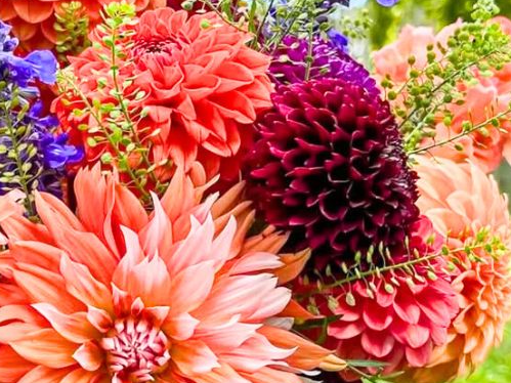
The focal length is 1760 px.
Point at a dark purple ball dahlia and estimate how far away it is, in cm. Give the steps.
Position in the image: (332, 171)
Edge pixels: (290, 85), (369, 250)
Apparent size = sqrt((369 - 290)^2 + (250 - 85)^2) = 183 px
Physical size: about 7.8 cm
Depth = focal length * physical size / apparent size = 1760 * 7.8 / 183 = 75.0 cm
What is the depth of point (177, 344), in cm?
73.3
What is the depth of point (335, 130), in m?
0.745
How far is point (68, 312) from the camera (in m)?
0.738
